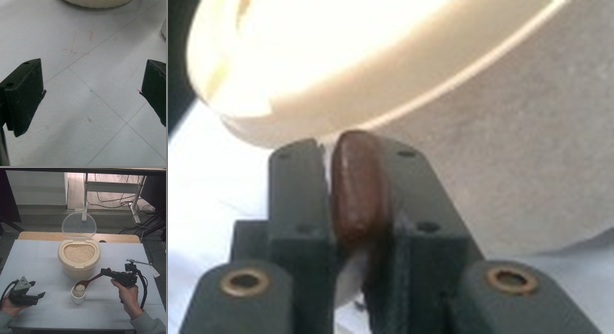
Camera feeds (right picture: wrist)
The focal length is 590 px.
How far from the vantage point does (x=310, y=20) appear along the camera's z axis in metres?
0.21

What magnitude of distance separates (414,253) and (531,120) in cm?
11.7

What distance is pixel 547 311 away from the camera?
0.07m

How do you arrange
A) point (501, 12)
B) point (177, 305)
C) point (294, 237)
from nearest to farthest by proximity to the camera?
point (294, 237) < point (501, 12) < point (177, 305)

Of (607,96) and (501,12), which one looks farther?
(607,96)

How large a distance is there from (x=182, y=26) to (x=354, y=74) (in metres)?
1.29

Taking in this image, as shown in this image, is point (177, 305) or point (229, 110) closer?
point (229, 110)

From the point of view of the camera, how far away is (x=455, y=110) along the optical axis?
178 mm

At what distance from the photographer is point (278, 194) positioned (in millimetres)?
88

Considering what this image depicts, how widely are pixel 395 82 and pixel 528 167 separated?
64mm

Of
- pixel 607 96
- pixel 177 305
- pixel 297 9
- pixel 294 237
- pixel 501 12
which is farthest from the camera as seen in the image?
pixel 177 305

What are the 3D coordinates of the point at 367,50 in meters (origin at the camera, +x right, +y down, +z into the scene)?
(-0.007, -0.031, 0.156)

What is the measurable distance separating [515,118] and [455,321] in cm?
11.6

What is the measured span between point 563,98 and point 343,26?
6.9 cm

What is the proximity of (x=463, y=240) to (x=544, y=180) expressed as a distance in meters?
0.13

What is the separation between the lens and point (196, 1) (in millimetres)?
1328

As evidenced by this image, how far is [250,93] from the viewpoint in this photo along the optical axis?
18.6 cm

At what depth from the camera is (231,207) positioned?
43.9 centimetres

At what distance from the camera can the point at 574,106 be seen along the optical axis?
0.19 m

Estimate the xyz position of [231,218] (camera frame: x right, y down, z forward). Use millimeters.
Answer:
(-120, 39, 431)

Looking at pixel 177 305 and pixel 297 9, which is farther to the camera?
pixel 177 305

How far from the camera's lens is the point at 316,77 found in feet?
0.54

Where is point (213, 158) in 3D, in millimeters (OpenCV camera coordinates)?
(-156, -7, 500)
